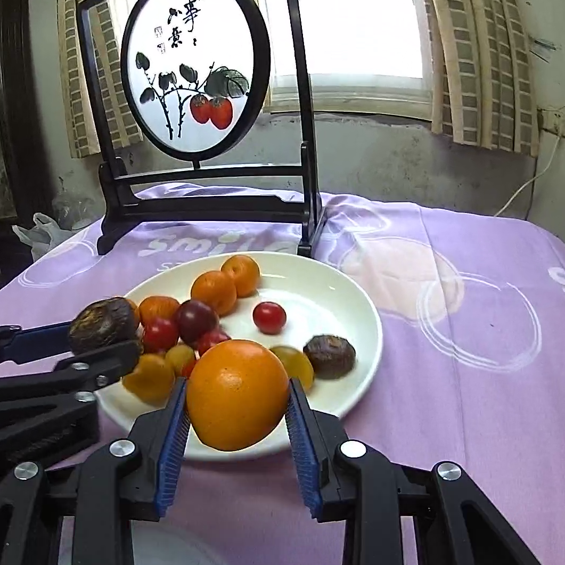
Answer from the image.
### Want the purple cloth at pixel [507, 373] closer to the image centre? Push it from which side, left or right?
right

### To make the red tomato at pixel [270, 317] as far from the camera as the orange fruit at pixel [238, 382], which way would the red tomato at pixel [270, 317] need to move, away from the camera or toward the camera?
toward the camera

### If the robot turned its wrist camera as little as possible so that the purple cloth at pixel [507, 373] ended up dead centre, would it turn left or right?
right

